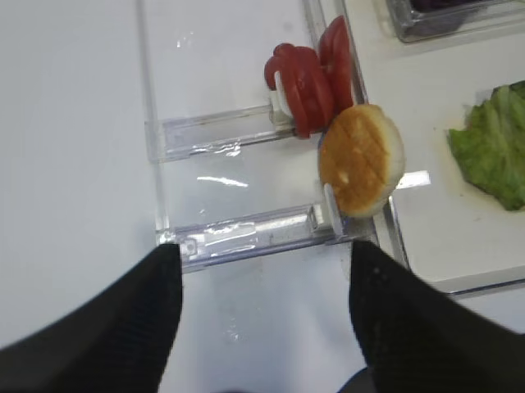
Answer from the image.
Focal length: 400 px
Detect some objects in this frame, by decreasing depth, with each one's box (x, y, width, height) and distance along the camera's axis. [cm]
1. clear plastic tray: [138, 0, 237, 271], 36.2 cm
2. clear plastic tray: [386, 0, 139, 43], 35.1 cm
3. green lettuce leaf: [450, 83, 75, 127], 33.6 cm
4. red tomato slice: [319, 16, 34, 97], 32.5 cm
5. bread bun: [319, 105, 86, 112], 30.3 cm

